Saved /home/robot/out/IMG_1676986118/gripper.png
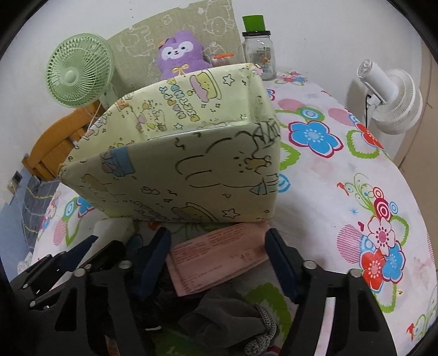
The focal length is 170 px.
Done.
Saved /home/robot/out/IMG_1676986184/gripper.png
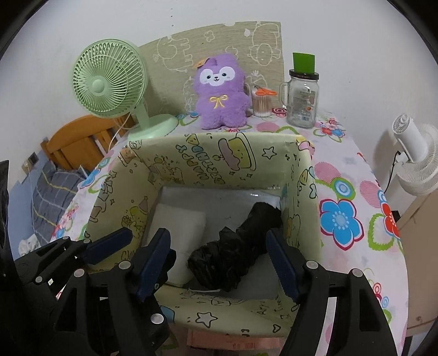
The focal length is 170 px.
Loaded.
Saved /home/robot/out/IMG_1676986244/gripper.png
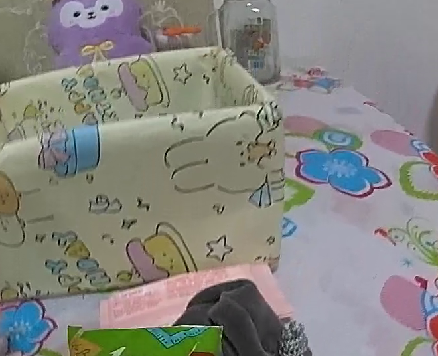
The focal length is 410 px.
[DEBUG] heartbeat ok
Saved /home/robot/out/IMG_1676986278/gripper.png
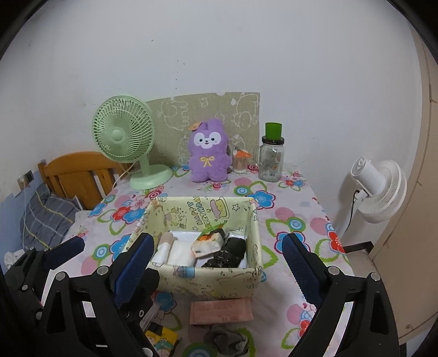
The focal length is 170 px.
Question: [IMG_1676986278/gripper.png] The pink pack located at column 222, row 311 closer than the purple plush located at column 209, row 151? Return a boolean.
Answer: true

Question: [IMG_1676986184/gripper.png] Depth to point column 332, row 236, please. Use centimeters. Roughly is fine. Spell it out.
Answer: eighteen centimetres

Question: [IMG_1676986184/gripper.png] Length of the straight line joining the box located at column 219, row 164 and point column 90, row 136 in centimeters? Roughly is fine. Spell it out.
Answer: eighty-one centimetres

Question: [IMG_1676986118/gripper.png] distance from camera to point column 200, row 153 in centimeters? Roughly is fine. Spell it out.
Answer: eight centimetres

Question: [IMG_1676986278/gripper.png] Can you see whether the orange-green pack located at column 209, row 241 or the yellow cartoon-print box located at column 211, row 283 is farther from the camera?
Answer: the orange-green pack

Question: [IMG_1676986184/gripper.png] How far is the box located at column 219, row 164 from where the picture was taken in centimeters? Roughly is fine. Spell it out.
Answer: eighteen centimetres

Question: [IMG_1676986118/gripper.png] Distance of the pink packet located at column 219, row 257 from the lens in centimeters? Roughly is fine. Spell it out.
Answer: eleven centimetres

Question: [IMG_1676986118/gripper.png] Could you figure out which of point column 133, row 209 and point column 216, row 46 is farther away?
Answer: point column 216, row 46

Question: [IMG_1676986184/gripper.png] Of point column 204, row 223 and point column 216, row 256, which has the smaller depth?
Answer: point column 216, row 256

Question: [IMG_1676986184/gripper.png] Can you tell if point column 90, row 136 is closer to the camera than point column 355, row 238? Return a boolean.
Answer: false

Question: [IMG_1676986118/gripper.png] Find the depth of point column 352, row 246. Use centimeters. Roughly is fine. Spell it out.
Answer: eleven centimetres

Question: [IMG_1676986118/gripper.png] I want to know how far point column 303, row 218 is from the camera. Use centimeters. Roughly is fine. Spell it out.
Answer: fourteen centimetres

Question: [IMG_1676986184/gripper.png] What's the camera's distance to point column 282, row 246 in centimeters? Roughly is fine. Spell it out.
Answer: nine centimetres

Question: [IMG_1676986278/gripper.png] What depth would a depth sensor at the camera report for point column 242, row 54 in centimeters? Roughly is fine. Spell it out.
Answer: forty-five centimetres

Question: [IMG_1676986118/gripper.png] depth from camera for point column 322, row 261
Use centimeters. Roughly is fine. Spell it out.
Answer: eleven centimetres

